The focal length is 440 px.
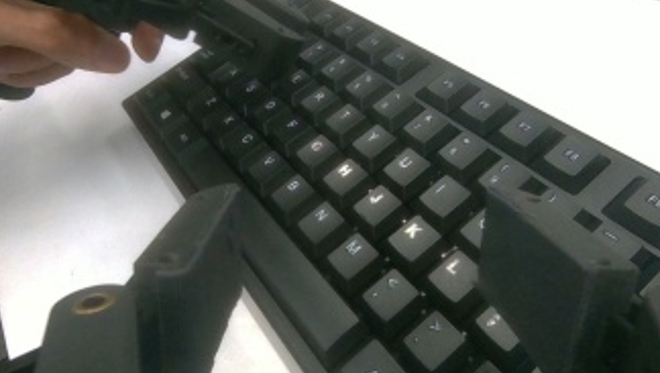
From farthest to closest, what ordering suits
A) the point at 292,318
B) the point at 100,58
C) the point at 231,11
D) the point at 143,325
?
the point at 100,58 > the point at 231,11 > the point at 292,318 > the point at 143,325

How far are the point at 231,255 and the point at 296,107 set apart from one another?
0.415 feet

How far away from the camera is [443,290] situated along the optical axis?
0.449 ft

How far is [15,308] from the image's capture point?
0.195 metres

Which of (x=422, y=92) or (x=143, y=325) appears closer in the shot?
(x=143, y=325)

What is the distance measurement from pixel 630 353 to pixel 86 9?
17.8cm

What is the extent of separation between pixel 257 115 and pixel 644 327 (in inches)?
6.70

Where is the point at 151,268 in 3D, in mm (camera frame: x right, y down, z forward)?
(-27, 13, 67)

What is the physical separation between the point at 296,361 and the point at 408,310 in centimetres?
3.9

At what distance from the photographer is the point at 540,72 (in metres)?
0.211

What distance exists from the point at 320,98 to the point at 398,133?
0.135ft

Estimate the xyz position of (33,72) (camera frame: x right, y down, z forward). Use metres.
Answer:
(-0.141, -0.054, 0.206)

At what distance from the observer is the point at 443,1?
0.260 m

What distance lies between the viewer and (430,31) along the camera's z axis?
246mm

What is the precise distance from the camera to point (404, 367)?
131 millimetres

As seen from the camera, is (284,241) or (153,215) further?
(153,215)

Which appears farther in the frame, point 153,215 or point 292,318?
point 153,215

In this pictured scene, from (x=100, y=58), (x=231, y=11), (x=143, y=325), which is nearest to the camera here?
(x=143, y=325)

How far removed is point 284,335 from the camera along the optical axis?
0.146m

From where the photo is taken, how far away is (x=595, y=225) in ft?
0.457

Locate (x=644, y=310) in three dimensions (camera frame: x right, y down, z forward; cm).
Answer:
(4.6, 1.8, 6.5)

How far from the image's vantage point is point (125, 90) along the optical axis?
0.899 ft

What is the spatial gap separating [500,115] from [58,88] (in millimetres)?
279
